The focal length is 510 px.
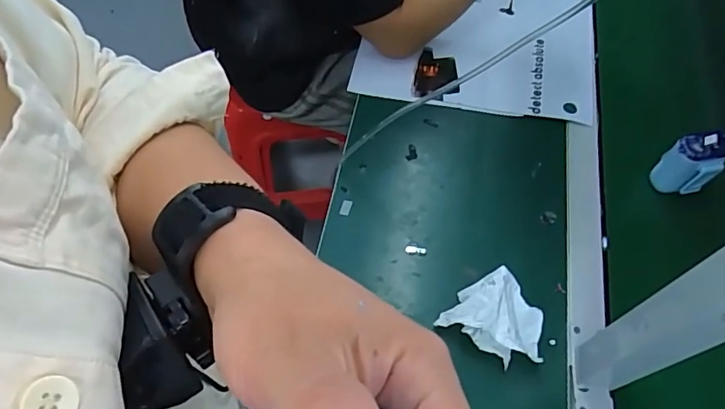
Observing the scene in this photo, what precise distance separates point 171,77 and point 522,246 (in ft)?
1.563

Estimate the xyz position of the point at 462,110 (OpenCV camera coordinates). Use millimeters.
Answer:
(143, -134, 735)

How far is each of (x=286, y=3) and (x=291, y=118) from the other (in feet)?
0.732

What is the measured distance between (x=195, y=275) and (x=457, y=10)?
0.636 metres

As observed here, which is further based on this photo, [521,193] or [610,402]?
[521,193]

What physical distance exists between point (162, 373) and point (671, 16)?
2.800ft

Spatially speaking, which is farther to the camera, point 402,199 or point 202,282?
point 402,199

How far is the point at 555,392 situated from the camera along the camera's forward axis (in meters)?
0.534

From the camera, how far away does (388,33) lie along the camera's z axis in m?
0.731

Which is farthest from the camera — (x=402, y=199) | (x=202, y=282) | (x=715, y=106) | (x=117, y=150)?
(x=715, y=106)

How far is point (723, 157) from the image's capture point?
60.1cm

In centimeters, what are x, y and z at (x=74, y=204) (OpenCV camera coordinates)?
(-9.8, 0.0, 17.7)

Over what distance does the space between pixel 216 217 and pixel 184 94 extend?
0.100 m

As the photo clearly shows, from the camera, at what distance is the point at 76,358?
155 millimetres

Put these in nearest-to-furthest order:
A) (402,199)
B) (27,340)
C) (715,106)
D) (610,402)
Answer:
(27,340) < (610,402) < (402,199) < (715,106)

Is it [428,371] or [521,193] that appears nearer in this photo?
[428,371]

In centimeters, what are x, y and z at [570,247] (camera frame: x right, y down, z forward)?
(25.5, 5.3, 62.7)

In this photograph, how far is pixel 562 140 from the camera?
703 mm

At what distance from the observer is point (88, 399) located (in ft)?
0.507

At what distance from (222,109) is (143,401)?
0.555 feet

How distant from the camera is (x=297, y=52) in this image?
876 mm

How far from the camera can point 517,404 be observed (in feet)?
1.737

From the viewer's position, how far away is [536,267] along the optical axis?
23.99 inches
